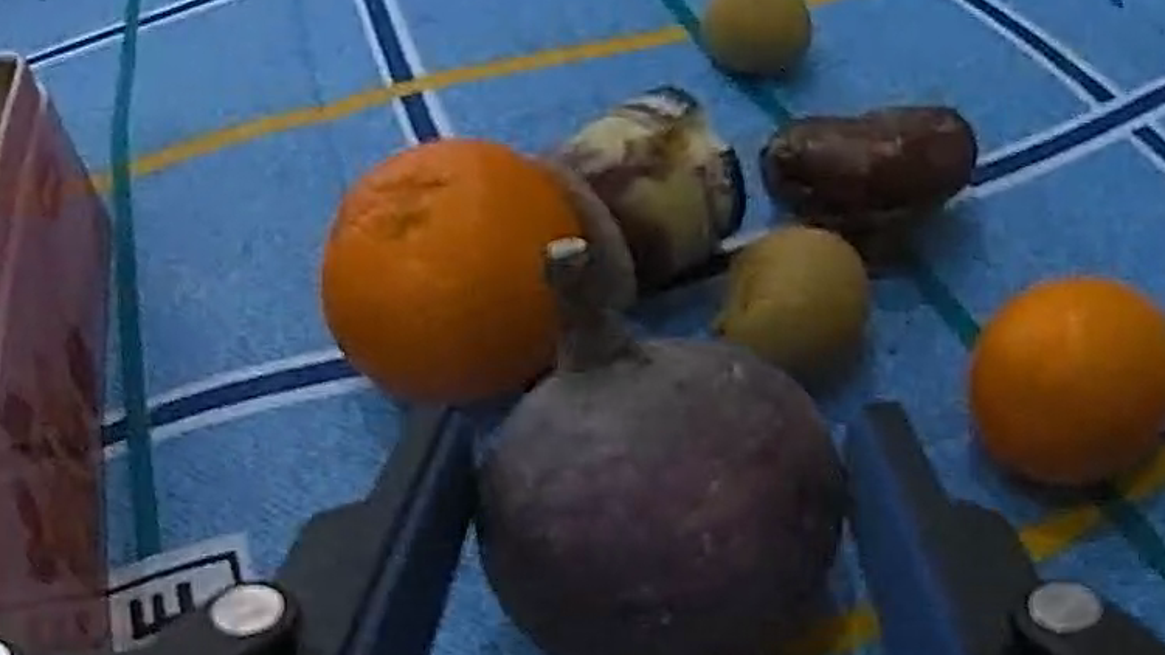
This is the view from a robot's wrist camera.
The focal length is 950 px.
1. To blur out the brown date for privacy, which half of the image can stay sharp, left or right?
left
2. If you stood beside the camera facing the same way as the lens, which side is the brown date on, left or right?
right
